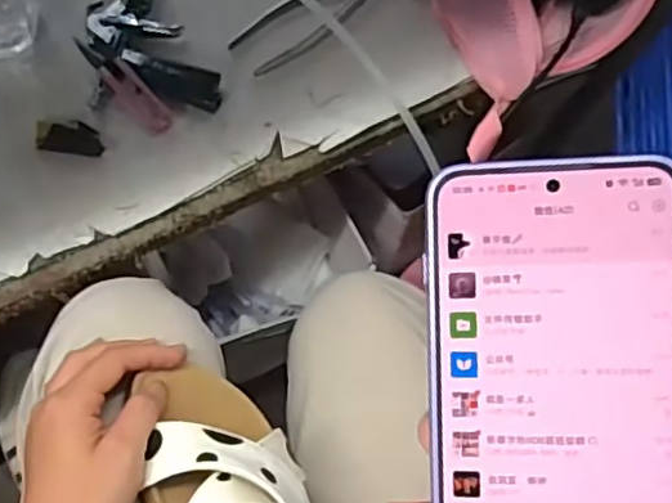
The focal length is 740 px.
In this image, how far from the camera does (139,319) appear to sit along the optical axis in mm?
483

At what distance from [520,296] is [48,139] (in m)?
0.413

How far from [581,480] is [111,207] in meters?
0.386

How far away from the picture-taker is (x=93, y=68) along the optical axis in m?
0.563

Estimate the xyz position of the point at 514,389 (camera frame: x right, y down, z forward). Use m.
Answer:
(0.055, 0.045, 0.246)

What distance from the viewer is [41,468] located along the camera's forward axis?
0.360 metres

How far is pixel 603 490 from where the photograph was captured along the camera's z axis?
0.795 ft

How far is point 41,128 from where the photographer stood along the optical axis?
541mm

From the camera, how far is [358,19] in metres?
0.643

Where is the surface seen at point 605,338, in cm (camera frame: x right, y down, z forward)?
(8.3, 2.8, 24.6)

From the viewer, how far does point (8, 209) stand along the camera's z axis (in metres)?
0.517

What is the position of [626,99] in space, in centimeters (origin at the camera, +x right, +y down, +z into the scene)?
(35.0, -18.4, 98.7)

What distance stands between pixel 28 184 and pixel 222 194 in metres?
0.142

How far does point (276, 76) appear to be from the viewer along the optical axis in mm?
586

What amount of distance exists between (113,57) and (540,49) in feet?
1.080

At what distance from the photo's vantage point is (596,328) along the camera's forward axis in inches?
9.70

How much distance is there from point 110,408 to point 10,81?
0.296 meters
